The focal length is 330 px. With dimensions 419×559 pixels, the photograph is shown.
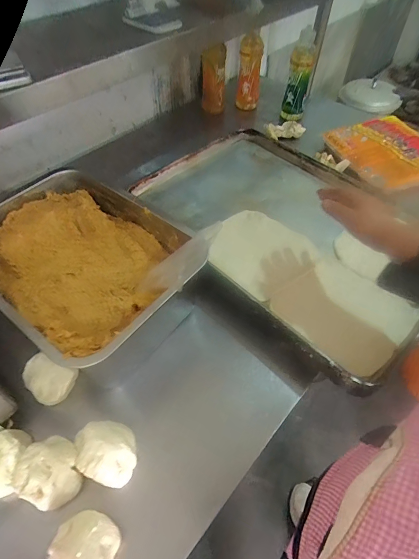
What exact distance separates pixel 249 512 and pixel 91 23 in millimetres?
1367

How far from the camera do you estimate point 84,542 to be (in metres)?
0.362

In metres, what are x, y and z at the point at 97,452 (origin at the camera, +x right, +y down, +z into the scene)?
(-0.141, 0.218, 0.417)

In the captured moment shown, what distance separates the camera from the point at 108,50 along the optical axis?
0.638 metres

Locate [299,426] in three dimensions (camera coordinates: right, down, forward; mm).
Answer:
(333, 548, 1228)

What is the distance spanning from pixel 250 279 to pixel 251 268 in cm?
2.4

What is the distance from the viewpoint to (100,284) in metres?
0.508

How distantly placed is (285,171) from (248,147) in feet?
0.376

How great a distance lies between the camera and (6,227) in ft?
1.748

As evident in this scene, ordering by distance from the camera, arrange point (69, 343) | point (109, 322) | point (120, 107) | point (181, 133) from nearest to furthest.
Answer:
1. point (69, 343)
2. point (109, 322)
3. point (120, 107)
4. point (181, 133)

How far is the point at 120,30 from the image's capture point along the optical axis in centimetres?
64.0

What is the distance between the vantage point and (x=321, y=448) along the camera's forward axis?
122.5cm

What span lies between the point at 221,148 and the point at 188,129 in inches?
12.46

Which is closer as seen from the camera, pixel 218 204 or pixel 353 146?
pixel 218 204

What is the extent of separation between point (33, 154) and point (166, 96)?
438 millimetres

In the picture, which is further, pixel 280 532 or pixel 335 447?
pixel 335 447

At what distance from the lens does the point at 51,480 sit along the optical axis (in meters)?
0.398

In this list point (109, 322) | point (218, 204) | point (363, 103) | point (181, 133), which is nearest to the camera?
point (109, 322)

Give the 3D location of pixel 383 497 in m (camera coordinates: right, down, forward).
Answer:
(0.110, 0.138, 0.209)

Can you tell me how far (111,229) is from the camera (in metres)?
0.558

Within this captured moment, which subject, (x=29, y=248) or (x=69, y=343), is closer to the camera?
(x=69, y=343)

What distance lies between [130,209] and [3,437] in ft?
1.231

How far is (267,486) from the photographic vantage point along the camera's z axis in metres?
1.141
